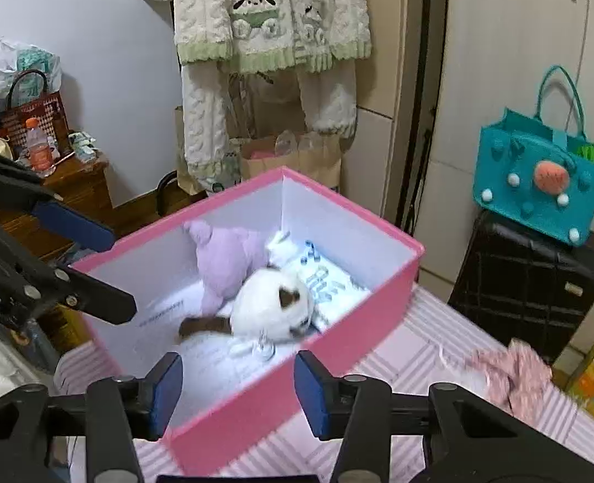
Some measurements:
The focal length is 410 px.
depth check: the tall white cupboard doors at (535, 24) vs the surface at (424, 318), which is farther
The tall white cupboard doors at (535, 24).
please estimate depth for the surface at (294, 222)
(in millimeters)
524 millimeters.
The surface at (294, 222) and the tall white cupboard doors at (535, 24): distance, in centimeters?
79 centimeters.
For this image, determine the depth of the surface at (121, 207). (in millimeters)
1600 millimeters.
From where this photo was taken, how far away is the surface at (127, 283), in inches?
16 inches.
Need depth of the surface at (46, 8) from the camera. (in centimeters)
102 centimeters.
